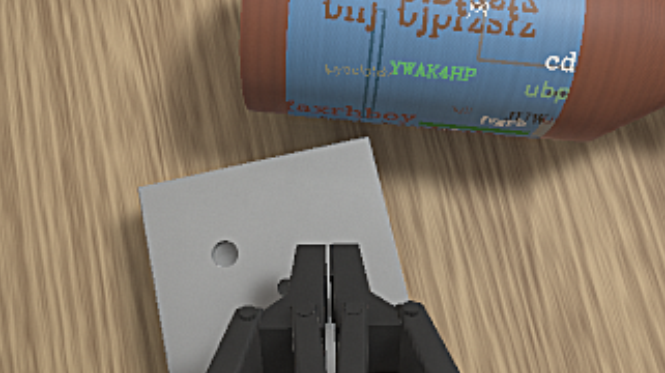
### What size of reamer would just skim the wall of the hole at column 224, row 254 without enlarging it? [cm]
1 cm.

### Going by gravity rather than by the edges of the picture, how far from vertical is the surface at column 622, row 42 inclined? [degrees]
69°.

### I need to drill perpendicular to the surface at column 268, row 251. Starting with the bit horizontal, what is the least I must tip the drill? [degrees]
90°.

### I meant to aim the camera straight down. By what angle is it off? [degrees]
11°.

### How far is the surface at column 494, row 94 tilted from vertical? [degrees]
34°.

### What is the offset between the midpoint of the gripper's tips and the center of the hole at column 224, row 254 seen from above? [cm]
4 cm.

